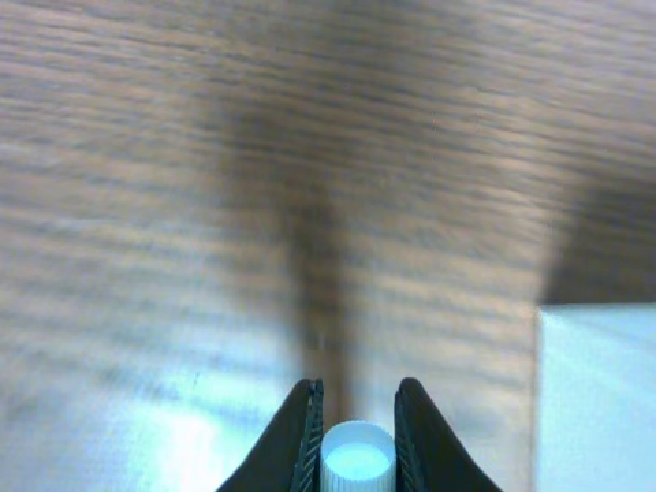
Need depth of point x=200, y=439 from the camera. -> 0.165 m, roughly.
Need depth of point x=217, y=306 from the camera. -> 0.164 m, roughly.
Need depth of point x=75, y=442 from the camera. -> 0.161 m, roughly.
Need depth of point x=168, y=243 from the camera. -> 0.162 m, roughly.
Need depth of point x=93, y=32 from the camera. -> 0.157 m, roughly.
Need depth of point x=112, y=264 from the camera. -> 0.160 m, roughly.
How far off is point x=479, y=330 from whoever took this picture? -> 0.173 m, roughly.
